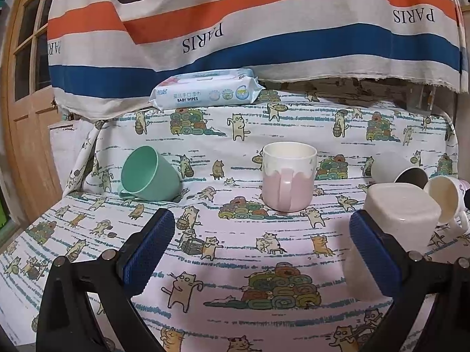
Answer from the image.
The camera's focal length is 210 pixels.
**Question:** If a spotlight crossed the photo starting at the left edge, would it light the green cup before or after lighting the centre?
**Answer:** Before.

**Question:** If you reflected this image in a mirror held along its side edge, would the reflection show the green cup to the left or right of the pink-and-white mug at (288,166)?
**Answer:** Right.

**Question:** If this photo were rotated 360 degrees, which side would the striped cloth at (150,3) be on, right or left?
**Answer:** Left.

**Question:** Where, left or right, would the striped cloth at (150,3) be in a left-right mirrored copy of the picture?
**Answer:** Right.

